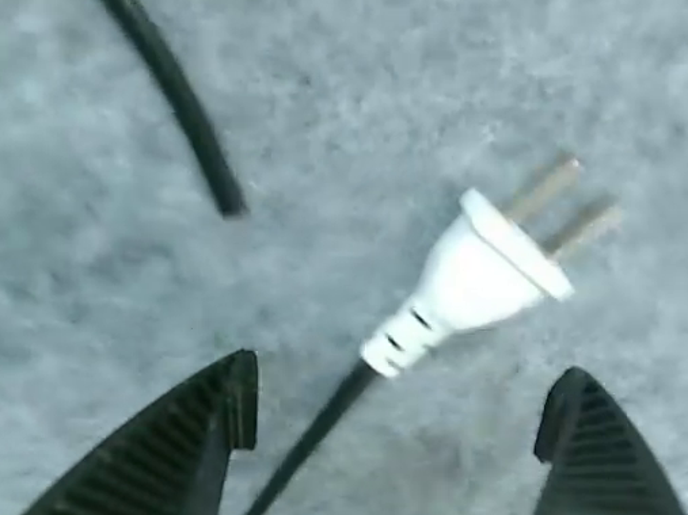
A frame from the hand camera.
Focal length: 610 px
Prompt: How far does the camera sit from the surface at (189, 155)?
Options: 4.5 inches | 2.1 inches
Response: 4.5 inches

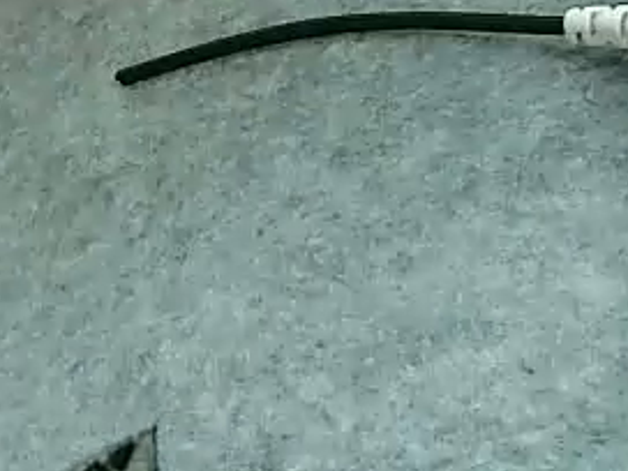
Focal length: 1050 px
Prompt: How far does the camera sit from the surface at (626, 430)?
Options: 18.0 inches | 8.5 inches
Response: 8.5 inches

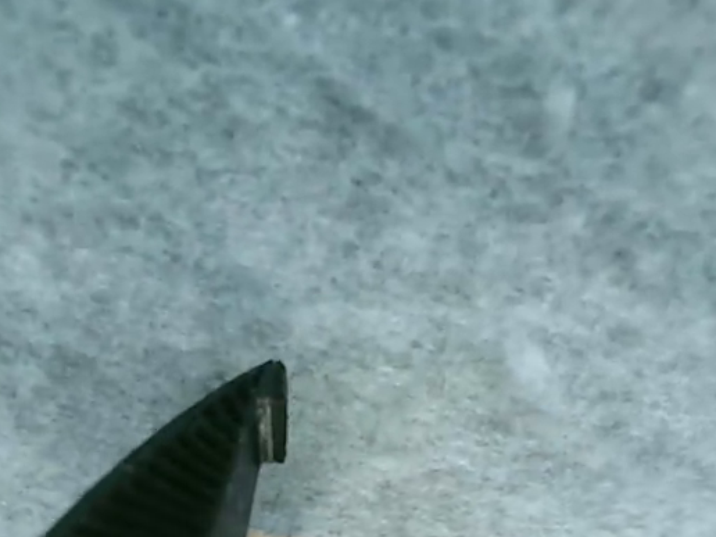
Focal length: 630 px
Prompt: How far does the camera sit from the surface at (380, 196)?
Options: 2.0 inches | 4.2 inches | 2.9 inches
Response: 4.2 inches

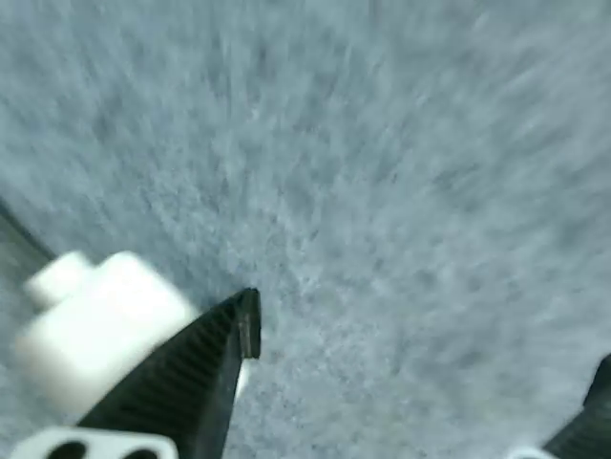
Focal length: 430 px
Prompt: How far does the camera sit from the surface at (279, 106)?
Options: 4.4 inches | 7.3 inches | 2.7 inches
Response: 4.4 inches

